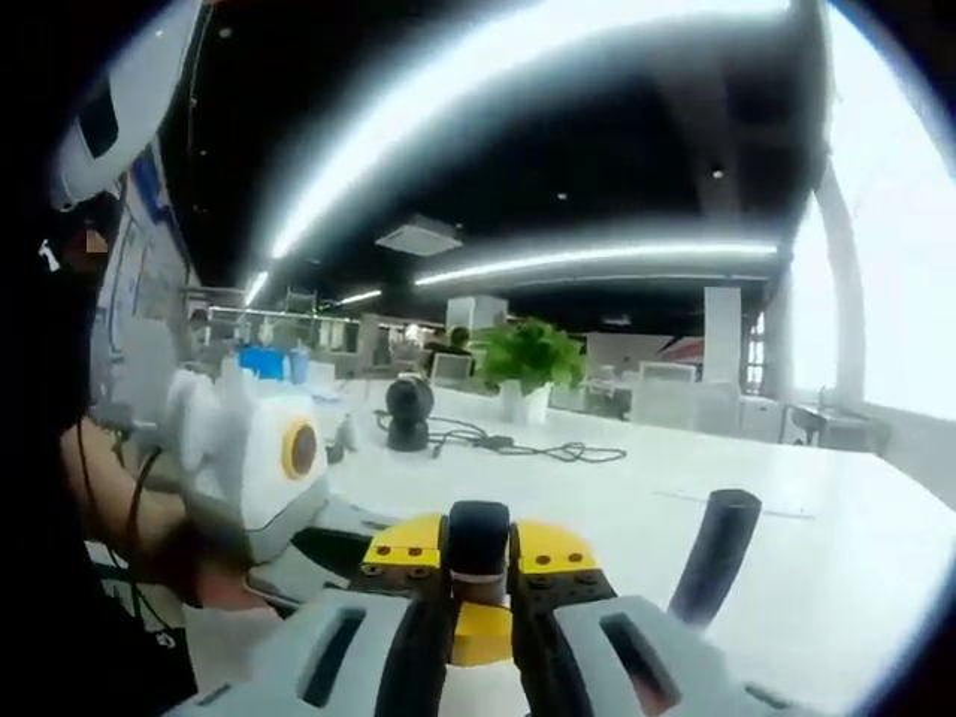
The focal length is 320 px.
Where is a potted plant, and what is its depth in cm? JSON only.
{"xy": [532, 357], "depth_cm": 84.8}
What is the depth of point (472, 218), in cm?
327.9
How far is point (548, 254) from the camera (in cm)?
380.0
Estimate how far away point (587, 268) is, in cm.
397.7
